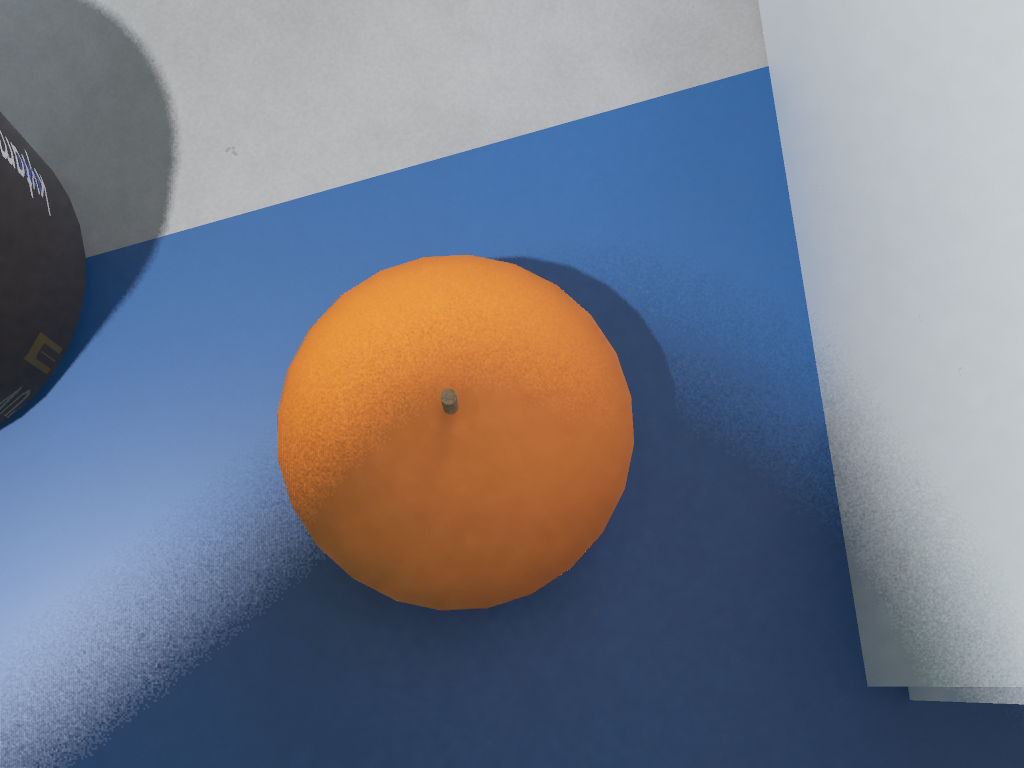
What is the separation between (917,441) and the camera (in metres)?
0.273

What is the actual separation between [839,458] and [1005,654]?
9.7cm

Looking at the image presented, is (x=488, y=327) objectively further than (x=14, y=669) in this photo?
No

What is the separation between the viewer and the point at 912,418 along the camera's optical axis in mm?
274

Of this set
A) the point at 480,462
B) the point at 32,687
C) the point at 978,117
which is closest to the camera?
the point at 978,117

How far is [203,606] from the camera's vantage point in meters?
0.336

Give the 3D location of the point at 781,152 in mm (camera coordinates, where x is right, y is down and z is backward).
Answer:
(53, -46, -351)

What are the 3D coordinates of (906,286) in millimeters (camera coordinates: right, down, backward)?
(59, -15, -267)

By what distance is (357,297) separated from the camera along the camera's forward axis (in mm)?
300

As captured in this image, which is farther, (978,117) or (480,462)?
(480,462)

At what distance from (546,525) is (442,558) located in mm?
18

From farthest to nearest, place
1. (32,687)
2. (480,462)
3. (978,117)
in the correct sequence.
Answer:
(32,687) → (480,462) → (978,117)

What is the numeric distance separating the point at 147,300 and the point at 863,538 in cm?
14.3

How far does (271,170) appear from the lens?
0.351m

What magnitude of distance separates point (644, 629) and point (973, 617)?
9.3 centimetres

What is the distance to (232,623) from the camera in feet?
1.101

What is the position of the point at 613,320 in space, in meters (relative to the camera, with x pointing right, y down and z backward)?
(0.020, -0.012, -0.345)

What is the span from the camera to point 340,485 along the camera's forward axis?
0.289 meters

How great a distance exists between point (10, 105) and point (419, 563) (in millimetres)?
135

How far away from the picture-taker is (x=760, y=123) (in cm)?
35.2

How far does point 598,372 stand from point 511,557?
34mm

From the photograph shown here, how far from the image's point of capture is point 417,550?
289 millimetres

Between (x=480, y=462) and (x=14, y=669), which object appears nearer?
(x=480, y=462)
